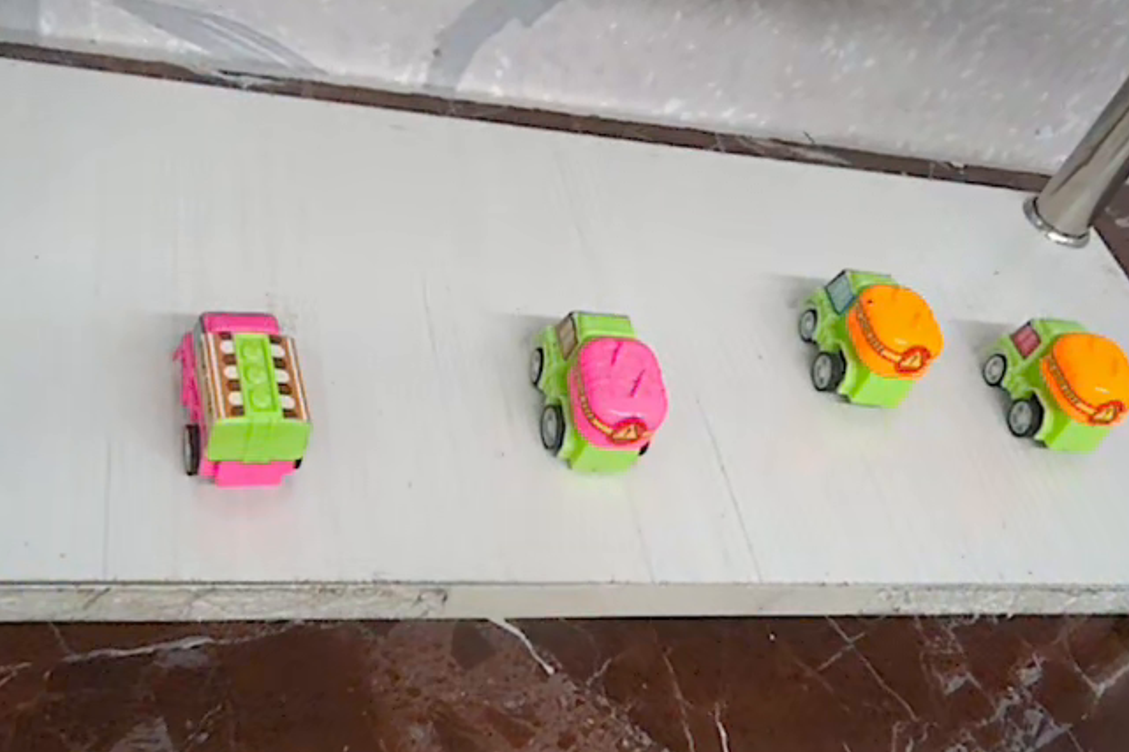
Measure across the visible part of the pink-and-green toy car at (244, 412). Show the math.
Physical span ≈ 4.3 cm
Edge pixels: (237, 312), (250, 487)
Apparent span = √((250 - 237)² + (487 - 312)²) = 175 px
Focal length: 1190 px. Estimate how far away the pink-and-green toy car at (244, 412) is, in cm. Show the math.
Depth = focal length · physical span / apparent span = 1190 · 4.3 / 175 = 29.2 cm
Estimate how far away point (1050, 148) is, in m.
0.734
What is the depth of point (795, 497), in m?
0.375
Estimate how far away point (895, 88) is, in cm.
67.7
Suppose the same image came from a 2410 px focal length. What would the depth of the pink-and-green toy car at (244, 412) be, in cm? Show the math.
Depth = focal length · physical span / apparent span = 2410 · 4.3 / 175 = 59.2 cm
